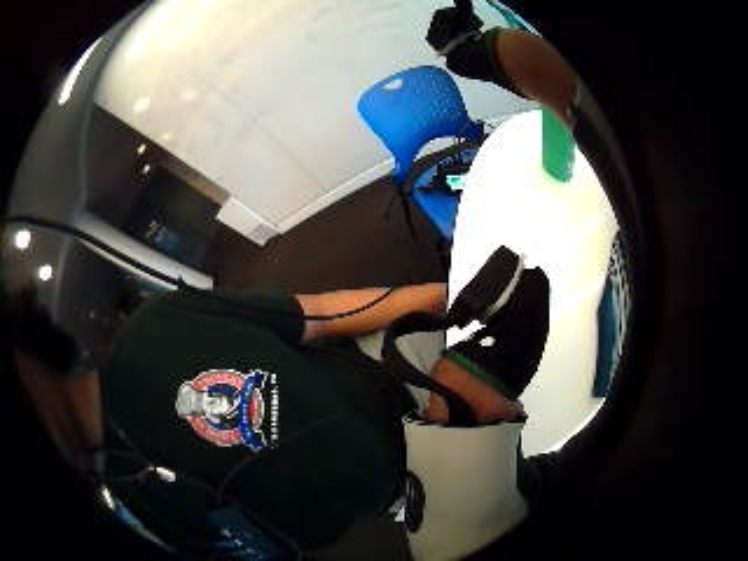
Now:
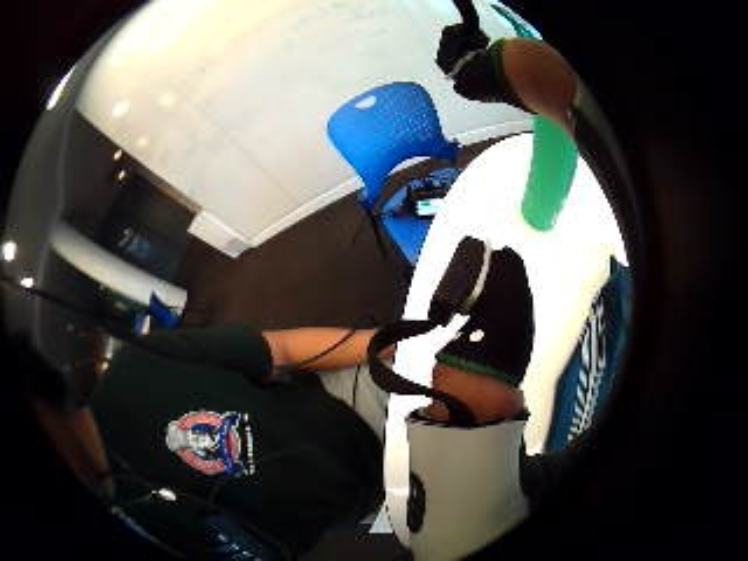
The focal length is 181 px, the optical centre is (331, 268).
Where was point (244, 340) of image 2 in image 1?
[274, 305]
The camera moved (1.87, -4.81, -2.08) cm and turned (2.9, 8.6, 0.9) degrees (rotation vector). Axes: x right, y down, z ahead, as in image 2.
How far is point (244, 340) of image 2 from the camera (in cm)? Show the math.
Same point in image 1: (274, 305)
Lens distortion: too large to triangulate
Depth by eye ≈ 27.3 cm
